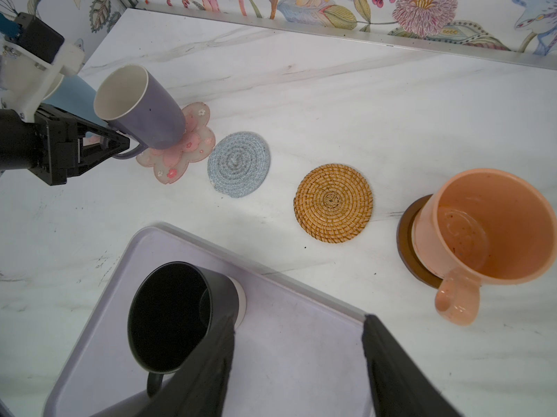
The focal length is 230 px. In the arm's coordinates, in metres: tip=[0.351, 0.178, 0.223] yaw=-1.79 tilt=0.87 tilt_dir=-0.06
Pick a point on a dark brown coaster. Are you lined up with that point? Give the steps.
Dark brown coaster: pixel (406, 248)
Where the gripper would land if lowered vertically: (329, 312)
Error right in the picture ~ 0.096 m
Error up in the picture ~ 0.067 m
Picture right, in the arm's axes = (cos(yaw), sin(yaw)) = (cos(-1.79), sin(-1.79)) = (-0.217, -0.976)
Picture up, in the arm's axes = (-sin(yaw), cos(yaw)) = (0.976, -0.217)
Move = error right * picture right + error up * picture up = 0.096 * (-0.217, -0.976) + 0.067 * (0.976, -0.217) = (0.045, -0.108) m
Target = tip + move = (0.351, 0.178) + (0.045, -0.108) = (0.396, 0.070) m
Distance to move = sqrt(0.045**2 + (-0.108)**2) = 0.117 m
Lined up (within 0.02 m)? 0.117 >= 0.02, so no
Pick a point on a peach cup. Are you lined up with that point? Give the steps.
Peach cup: pixel (488, 231)
Where the gripper would land if lowered vertically: (329, 312)
Error right in the picture ~ 0.178 m
Error up in the picture ~ 0.079 m
Picture right, in the arm's axes = (cos(yaw), sin(yaw)) = (cos(-1.79), sin(-1.79)) = (-0.217, -0.976)
Picture up, in the arm's axes = (-sin(yaw), cos(yaw)) = (0.976, -0.217)
Move = error right * picture right + error up * picture up = 0.178 * (-0.217, -0.976) + 0.079 * (0.976, -0.217) = (0.038, -0.191) m
Target = tip + move = (0.351, 0.178) + (0.038, -0.191) = (0.389, -0.013) m
Distance to move = sqrt(0.038**2 + (-0.191)**2) = 0.195 m
Lined up (within 0.02 m)? 0.195 >= 0.02, so no
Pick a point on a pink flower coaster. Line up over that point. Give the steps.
Pink flower coaster: pixel (184, 153)
Where the gripper would land if lowered vertically: (329, 312)
Error right in the picture ~ -0.240 m
Error up in the picture ~ 0.233 m
Picture right, in the arm's axes = (cos(yaw), sin(yaw)) = (cos(-1.79), sin(-1.79)) = (-0.217, -0.976)
Picture up, in the arm's axes = (-sin(yaw), cos(yaw)) = (0.976, -0.217)
Move = error right * picture right + error up * picture up = -0.240 * (-0.217, -0.976) + 0.233 * (0.976, -0.217) = (0.279, 0.184) m
Target = tip + move = (0.351, 0.178) + (0.279, 0.184) = (0.630, 0.362) m
Distance to move = sqrt(0.279**2 + 0.184**2) = 0.334 m
Already lined up (within 0.02 m)? 0.334 >= 0.02, so no
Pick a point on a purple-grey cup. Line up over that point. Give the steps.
Purple-grey cup: pixel (141, 108)
Where the gripper would land if lowered vertically: (329, 312)
Error right in the picture ~ -0.231 m
Error up in the picture ~ 0.231 m
Picture right, in the arm's axes = (cos(yaw), sin(yaw)) = (cos(-1.79), sin(-1.79)) = (-0.217, -0.976)
Picture up, in the arm's axes = (-sin(yaw), cos(yaw)) = (0.976, -0.217)
Move = error right * picture right + error up * picture up = -0.231 * (-0.217, -0.976) + 0.231 * (0.976, -0.217) = (0.276, 0.175) m
Target = tip + move = (0.351, 0.178) + (0.276, 0.175) = (0.627, 0.353) m
Distance to move = sqrt(0.276**2 + 0.175**2) = 0.327 m
Already lined up (within 0.02 m)? 0.327 >= 0.02, so no
